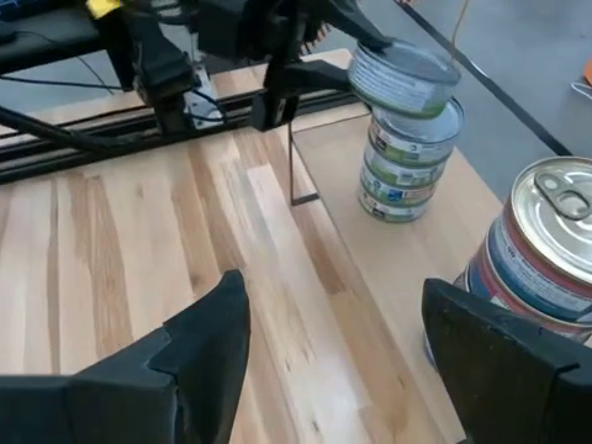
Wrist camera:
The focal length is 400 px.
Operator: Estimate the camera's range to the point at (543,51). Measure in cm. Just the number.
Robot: 249.2
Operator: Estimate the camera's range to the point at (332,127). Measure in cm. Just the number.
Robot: 54.8
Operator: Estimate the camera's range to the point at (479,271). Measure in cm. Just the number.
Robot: 25.4
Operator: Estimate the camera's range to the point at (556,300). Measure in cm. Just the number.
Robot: 20.3
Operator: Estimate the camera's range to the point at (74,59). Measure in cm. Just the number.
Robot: 89.9
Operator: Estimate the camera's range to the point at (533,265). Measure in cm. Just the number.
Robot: 20.1
